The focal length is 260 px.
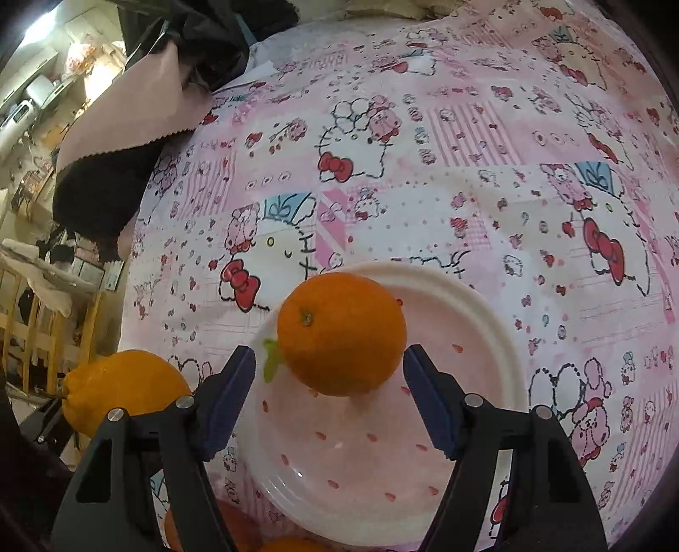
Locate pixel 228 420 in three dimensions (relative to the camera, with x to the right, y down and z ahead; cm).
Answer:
(-3.7, 5.1, 8.2)

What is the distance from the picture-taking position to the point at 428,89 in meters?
0.243

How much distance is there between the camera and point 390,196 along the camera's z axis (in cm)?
22.1

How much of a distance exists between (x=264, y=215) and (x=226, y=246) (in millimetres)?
52

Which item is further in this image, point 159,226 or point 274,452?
point 159,226

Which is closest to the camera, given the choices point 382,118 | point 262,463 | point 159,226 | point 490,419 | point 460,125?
point 490,419

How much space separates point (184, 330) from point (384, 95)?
362mm

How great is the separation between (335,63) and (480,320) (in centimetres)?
49.9

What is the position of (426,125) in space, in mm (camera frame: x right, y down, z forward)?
(104, -167, 229)

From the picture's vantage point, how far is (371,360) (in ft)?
0.399

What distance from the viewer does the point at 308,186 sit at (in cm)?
25.6

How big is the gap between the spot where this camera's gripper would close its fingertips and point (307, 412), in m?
0.081

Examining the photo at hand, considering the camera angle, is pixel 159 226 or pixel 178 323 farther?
pixel 159 226

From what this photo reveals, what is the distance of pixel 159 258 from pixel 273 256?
0.595 feet

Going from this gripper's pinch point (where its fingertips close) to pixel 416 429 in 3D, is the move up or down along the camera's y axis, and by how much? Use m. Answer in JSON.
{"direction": "down", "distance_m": 0.063}

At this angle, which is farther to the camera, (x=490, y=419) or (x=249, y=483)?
(x=249, y=483)

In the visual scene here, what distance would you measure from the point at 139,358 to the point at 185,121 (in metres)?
0.387

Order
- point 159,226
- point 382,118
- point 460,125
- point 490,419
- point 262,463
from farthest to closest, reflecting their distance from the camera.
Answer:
point 159,226 → point 382,118 → point 460,125 → point 262,463 → point 490,419

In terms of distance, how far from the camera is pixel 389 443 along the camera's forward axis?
6.00 inches

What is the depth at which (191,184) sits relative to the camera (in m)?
0.322

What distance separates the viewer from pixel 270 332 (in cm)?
19.0

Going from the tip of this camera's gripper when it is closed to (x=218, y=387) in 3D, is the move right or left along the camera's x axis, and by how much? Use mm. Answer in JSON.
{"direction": "left", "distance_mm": 42}

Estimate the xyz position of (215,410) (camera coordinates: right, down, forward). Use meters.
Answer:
(-0.037, 0.042, 0.073)

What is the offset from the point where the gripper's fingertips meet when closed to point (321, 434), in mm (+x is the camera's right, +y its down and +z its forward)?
(-6, 75, 41)

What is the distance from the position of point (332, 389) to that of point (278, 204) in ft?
0.642

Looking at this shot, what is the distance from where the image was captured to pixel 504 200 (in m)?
0.174

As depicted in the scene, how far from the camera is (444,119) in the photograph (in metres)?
0.223
